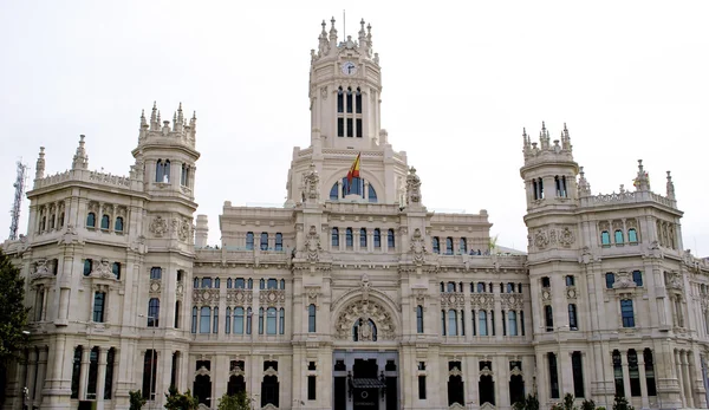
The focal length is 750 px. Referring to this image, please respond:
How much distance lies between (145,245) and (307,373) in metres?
19.2

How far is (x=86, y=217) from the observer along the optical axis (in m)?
65.6

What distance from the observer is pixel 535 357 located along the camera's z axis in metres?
75.2

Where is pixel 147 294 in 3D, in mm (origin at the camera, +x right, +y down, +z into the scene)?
(-18544, 8030, 67500)

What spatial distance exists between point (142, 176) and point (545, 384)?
42917mm

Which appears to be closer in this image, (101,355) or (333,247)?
(101,355)

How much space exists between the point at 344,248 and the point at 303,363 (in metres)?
12.3

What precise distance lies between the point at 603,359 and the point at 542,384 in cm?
617

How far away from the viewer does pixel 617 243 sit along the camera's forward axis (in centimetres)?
7350

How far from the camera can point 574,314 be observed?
73.2 m

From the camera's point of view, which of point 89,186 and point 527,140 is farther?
point 527,140

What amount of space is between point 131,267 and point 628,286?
4588cm

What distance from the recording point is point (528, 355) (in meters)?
76.2

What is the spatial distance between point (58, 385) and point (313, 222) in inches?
1086

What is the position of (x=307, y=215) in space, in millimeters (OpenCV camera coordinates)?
(-4645, 1058, 75125)

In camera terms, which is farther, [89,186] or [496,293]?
[496,293]

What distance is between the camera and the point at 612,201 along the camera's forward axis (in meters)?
74.5

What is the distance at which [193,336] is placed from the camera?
71.6m

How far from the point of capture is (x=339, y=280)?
74812 millimetres

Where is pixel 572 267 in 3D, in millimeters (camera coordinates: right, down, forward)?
(21354, 6134, 73938)

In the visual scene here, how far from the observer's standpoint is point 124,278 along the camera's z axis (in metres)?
66.4
